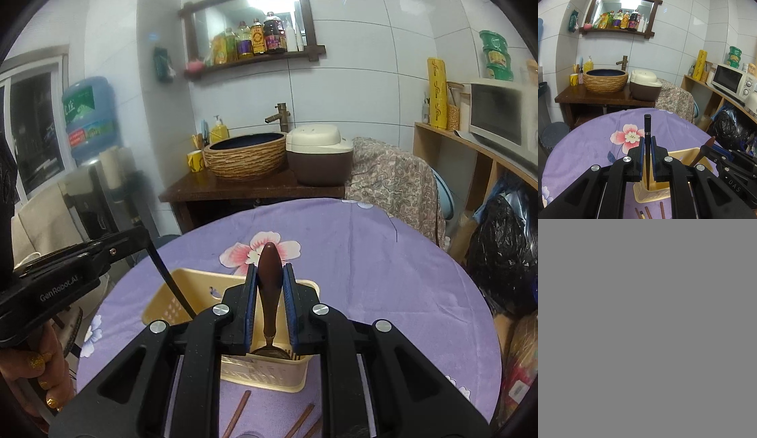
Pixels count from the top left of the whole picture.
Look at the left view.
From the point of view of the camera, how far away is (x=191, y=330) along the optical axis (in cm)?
6.2

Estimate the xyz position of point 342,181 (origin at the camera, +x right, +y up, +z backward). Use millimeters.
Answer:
(250, 122, -673)

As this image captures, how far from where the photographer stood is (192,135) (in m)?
1.08

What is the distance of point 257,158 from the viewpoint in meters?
0.73

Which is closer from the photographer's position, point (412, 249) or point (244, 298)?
point (244, 298)

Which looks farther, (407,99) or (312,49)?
(407,99)

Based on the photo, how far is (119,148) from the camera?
673 millimetres

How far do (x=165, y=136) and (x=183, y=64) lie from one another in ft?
1.62

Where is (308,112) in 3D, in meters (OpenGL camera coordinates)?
(0.198, 0.547, -0.961)

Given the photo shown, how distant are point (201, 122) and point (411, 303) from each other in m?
1.20

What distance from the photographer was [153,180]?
872 mm

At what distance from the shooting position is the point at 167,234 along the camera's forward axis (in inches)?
41.07

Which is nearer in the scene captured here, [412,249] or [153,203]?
[412,249]

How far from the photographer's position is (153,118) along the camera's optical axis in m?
0.76

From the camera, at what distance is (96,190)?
0.63 m

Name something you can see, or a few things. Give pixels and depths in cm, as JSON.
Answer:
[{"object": "brown-handled metal spoon", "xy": [269, 269], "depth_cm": 10.7}, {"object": "cream utensil basket", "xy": [210, 280], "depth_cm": 18.4}, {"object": "bench", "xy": [370, 256], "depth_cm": 36.0}]

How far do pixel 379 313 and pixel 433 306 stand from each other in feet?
0.34

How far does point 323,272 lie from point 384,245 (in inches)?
5.78
